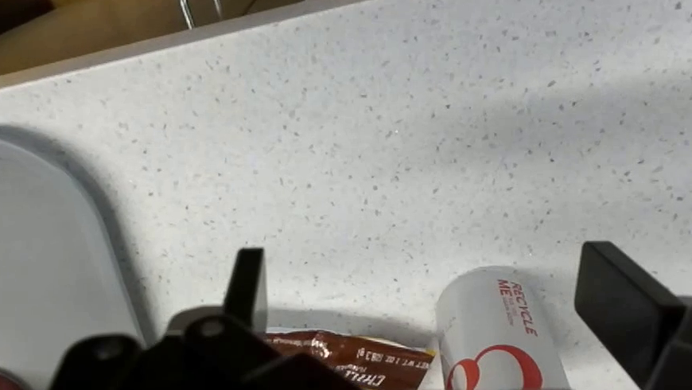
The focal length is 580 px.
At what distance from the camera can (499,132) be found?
0.287 metres

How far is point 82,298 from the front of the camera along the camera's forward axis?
1.134ft

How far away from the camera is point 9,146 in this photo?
0.926ft

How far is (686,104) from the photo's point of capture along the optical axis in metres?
0.277

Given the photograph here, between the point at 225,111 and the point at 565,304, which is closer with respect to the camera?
the point at 225,111

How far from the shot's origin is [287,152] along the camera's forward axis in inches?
11.63

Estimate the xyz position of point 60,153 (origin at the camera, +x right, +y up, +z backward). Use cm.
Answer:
(-15.1, 2.2, -29.9)

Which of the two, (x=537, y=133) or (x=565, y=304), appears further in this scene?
(x=565, y=304)

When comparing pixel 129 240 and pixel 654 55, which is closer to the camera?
pixel 654 55

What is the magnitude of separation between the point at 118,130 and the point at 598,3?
0.233m

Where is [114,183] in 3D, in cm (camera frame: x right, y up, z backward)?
(-12.5, 0.6, -30.7)

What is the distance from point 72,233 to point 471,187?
0.222 meters

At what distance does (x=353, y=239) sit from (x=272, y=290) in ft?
0.199

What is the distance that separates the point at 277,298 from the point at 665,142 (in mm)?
219

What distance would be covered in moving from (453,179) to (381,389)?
134mm

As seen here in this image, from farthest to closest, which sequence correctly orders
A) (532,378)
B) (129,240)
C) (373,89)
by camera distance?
(129,240) > (373,89) > (532,378)

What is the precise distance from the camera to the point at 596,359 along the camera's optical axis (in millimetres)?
357

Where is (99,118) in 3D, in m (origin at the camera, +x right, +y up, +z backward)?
(-0.126, 0.039, -0.289)

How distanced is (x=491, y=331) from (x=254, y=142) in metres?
0.148

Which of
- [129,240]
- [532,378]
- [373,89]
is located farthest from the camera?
[129,240]

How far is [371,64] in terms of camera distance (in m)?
0.271

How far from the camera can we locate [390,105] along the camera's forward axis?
0.923ft

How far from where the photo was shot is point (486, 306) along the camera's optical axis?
0.296 m
